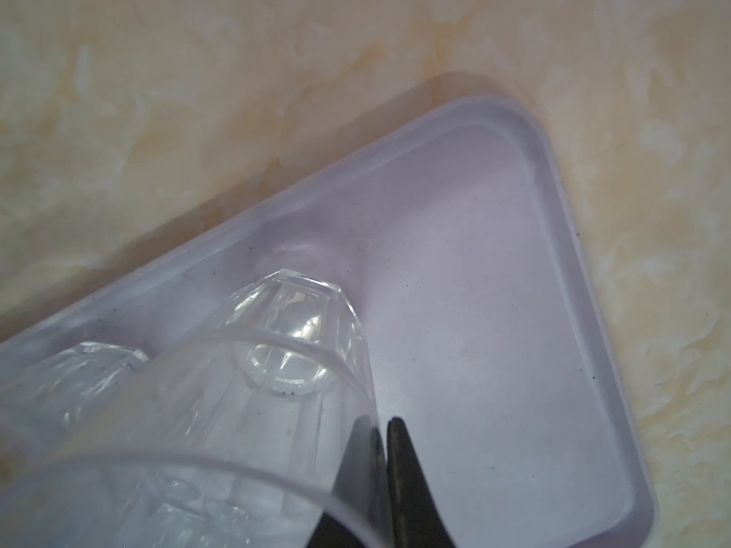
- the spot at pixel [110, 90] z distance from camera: 0.135 meters
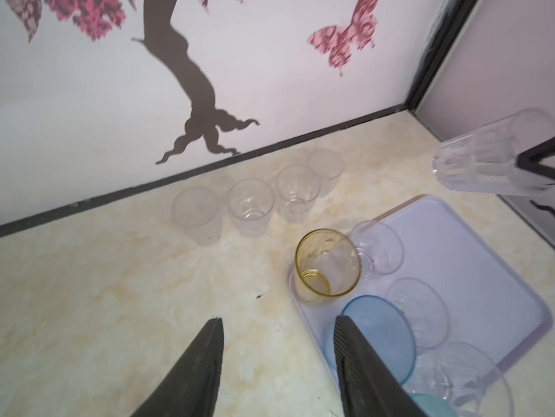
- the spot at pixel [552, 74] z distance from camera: 0.436 meters
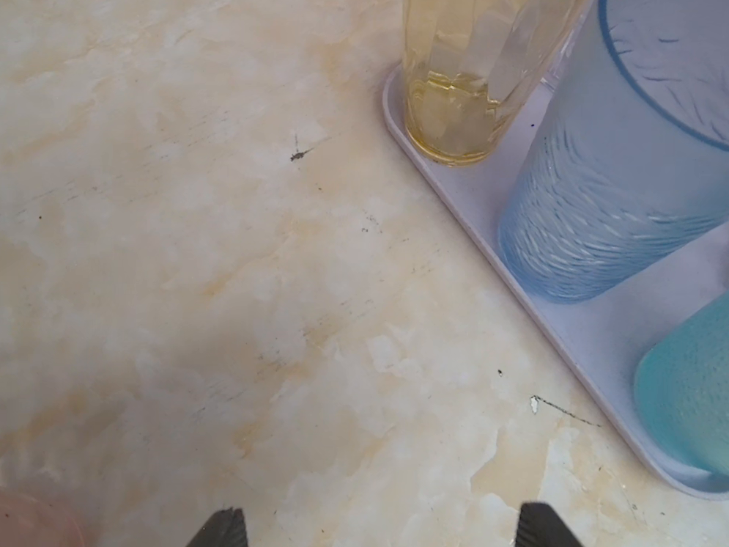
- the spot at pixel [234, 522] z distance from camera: 0.092 meters
